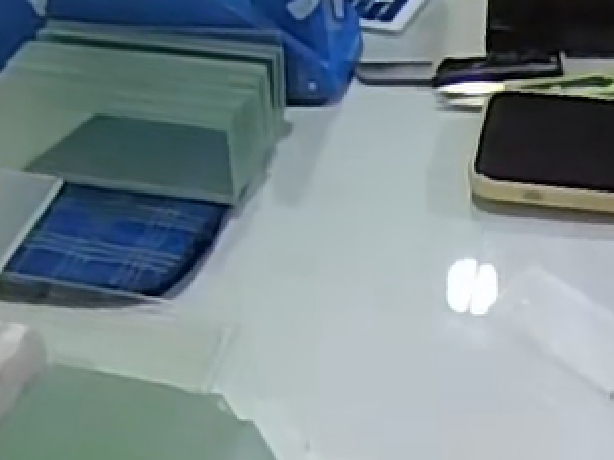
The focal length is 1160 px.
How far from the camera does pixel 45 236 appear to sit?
56.6 cm

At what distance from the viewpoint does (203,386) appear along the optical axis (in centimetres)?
50.3

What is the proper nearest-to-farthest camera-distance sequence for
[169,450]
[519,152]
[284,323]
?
1. [169,450]
2. [284,323]
3. [519,152]

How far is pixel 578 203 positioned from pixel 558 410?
119 mm

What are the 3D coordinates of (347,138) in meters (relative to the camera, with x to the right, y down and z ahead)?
(0.022, -0.049, 0.621)

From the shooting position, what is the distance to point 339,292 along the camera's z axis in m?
0.536

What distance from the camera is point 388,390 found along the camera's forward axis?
49.0 cm

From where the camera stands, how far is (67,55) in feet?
2.015

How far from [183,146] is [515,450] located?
22.3 cm

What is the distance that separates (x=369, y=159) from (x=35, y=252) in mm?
175

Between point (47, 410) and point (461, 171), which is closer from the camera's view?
point (47, 410)

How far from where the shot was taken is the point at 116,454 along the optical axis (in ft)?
1.380

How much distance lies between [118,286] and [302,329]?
0.090 m

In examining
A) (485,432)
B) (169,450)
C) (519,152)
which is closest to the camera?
(169,450)

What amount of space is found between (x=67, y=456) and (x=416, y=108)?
0.980ft

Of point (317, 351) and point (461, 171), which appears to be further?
point (461, 171)

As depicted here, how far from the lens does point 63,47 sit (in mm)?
622

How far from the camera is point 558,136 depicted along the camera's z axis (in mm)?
592

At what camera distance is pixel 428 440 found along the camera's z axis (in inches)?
18.53

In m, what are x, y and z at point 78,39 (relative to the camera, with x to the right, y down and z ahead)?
(-0.123, -0.102, 0.627)

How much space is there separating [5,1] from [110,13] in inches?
2.41

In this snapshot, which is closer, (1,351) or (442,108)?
(1,351)

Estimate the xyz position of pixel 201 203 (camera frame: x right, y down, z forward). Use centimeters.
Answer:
(-5.2, -1.3, 58.4)
